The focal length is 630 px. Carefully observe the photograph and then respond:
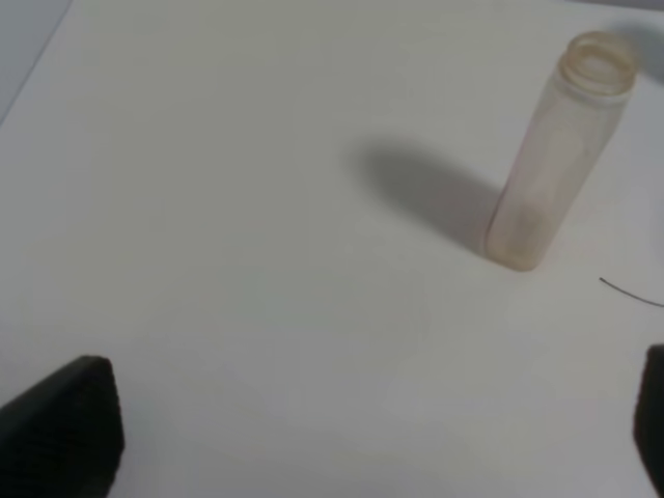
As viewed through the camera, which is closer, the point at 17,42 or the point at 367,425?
the point at 367,425

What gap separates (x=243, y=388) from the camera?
0.376m

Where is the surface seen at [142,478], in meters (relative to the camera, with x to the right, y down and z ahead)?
(-0.106, 0.122, 0.344)

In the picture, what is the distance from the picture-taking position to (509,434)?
14.45 inches

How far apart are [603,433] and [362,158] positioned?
0.241 m

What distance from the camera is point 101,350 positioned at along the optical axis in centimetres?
38.6

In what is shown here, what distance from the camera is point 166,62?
20.02 inches

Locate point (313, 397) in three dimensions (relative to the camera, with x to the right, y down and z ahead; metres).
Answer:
(-0.014, 0.086, 0.374)

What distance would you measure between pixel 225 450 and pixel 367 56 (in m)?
0.328

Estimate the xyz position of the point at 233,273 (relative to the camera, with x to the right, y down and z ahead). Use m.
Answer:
(-0.069, 0.013, 0.416)

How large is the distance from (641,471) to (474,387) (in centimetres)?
10.1

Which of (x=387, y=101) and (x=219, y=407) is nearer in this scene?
(x=219, y=407)

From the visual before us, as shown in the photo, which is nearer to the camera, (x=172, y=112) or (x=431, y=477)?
(x=431, y=477)

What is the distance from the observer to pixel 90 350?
1.266 ft

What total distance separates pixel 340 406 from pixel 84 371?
0.885 ft

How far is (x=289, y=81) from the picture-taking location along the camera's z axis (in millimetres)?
501

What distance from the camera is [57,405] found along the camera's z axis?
0.106 metres

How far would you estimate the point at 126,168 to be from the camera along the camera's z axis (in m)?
0.457

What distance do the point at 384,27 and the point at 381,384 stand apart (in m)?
0.311

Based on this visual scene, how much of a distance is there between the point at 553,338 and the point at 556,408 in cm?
4.5

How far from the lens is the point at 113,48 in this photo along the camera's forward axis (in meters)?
0.516
